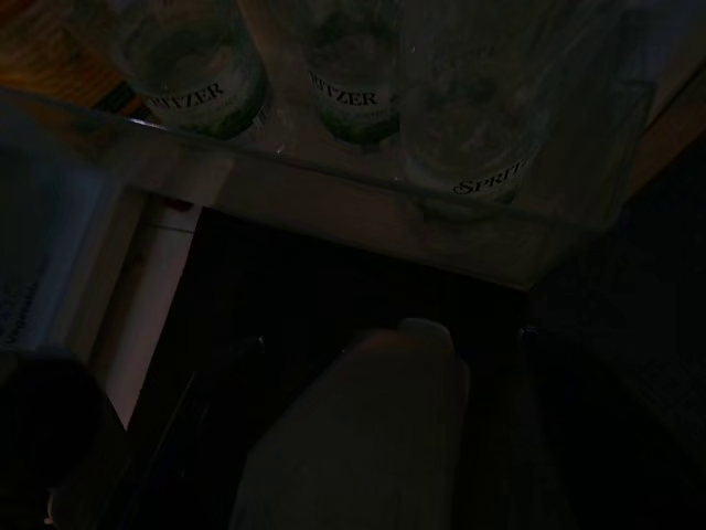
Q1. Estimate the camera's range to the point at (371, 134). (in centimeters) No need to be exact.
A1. The point at (371, 134) sits about 25 centimeters away.

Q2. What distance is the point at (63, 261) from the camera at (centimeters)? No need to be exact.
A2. Roughly 36 centimeters from the viewpoint.

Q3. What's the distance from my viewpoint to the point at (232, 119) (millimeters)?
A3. It's 232 millimeters away.

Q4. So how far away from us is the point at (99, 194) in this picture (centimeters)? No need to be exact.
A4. 37 centimeters.

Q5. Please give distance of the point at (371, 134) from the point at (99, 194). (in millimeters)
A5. Somewhere around 258 millimeters.

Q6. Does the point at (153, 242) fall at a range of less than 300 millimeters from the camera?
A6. Nope

